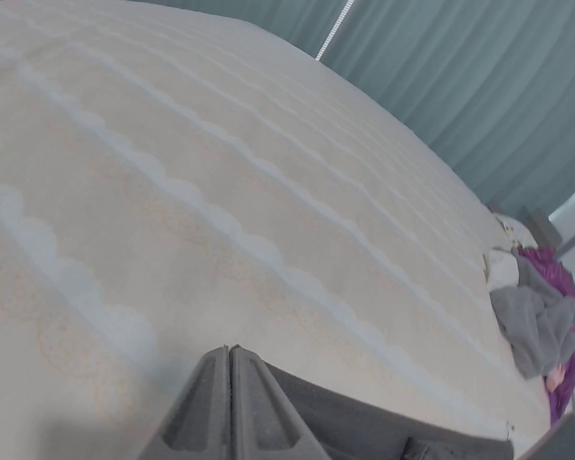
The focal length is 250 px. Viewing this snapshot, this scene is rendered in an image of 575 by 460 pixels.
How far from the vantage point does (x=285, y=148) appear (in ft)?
0.741

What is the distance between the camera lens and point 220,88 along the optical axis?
245 millimetres

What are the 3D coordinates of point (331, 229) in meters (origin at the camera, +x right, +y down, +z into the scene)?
(0.033, 0.000, 0.185)

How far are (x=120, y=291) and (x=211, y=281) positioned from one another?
4.1cm

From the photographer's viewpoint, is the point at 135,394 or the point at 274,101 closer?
the point at 135,394

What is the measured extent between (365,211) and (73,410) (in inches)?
9.67

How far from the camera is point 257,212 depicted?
153mm

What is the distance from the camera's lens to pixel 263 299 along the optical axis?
0.118m

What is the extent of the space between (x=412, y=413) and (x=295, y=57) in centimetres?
86.6

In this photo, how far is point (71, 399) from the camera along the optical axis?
50 millimetres

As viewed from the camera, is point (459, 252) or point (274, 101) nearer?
point (274, 101)

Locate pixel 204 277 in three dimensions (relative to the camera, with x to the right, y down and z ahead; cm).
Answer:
(-3.8, 2.2, 10.7)

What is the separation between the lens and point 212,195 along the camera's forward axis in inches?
5.52

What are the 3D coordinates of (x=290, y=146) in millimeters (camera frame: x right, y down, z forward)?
(5, -81, 235)

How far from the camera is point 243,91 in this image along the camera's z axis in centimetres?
26.9

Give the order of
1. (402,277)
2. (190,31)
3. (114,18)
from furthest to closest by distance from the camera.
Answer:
(190,31) → (114,18) → (402,277)

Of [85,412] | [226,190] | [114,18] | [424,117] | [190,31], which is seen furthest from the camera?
[424,117]

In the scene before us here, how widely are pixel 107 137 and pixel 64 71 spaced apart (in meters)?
0.111

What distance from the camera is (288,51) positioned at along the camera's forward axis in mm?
747

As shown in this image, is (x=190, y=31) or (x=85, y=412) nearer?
(x=85, y=412)

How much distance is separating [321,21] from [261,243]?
1.514m

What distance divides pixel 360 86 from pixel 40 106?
1.475 meters

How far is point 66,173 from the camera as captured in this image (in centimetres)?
9.3
